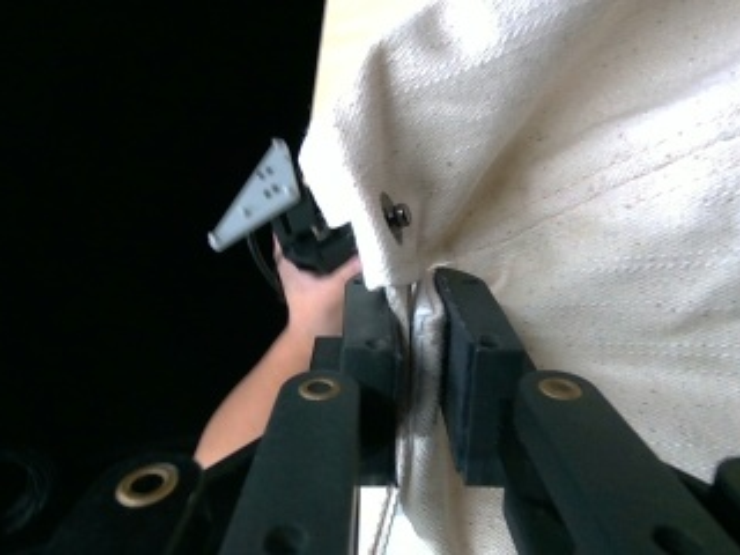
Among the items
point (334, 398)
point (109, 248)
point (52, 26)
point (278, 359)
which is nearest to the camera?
point (334, 398)

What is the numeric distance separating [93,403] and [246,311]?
41.1 cm

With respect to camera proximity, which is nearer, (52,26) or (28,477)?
(52,26)

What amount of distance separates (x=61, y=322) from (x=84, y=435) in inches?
11.47

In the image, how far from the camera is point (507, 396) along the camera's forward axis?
7.9 centimetres

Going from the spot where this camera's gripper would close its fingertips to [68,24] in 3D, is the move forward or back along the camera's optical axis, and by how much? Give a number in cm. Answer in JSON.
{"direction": "forward", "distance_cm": 83.7}

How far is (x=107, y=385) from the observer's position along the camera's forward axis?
1.165 metres

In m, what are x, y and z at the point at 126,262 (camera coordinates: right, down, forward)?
(-0.546, -0.034, 1.116)

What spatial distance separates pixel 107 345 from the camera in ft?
3.744

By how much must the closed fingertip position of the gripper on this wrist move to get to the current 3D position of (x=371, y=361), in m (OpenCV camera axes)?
(-0.008, 0.005, -0.032)

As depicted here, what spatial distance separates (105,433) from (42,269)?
0.429m

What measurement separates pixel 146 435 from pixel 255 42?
0.994 meters

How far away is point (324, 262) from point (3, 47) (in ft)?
2.990

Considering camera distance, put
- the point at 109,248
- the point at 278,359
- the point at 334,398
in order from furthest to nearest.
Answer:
the point at 109,248, the point at 278,359, the point at 334,398

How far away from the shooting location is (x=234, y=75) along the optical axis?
115.1 centimetres

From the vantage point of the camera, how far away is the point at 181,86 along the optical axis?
3.587ft

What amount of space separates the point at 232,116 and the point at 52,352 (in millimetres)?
659

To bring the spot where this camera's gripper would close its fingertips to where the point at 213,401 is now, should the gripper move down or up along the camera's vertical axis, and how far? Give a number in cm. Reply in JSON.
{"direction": "down", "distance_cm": 32.0}

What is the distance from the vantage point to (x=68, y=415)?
1.131 meters

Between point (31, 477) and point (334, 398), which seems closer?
point (334, 398)

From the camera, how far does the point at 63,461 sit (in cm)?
115.2

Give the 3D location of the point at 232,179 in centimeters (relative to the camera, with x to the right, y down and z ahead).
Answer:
(-33.1, -23.7, 120.7)

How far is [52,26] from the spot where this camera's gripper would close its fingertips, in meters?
1.130

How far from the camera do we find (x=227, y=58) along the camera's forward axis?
3.720 feet

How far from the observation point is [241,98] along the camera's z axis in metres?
1.172

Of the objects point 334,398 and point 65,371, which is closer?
point 334,398

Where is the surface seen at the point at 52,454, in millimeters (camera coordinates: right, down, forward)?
(-727, 405, 1132)
